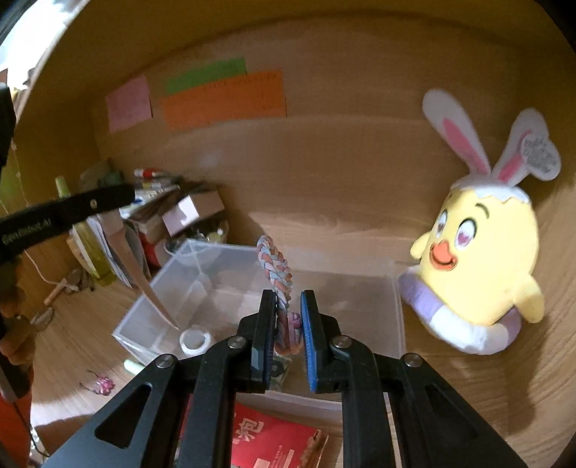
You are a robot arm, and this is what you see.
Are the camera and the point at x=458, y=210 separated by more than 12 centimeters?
Yes
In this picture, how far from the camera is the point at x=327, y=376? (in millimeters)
I'd estimate 63 millimeters.
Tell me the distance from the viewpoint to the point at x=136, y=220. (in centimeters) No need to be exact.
The point at x=136, y=220 sits about 30 centimeters away.
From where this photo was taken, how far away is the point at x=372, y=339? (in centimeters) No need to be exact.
Depth: 23 centimeters.
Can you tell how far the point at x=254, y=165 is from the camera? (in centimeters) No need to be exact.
About 32 centimeters from the camera.
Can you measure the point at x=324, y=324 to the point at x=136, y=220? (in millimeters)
Roughly 329 millimeters in a straight line.
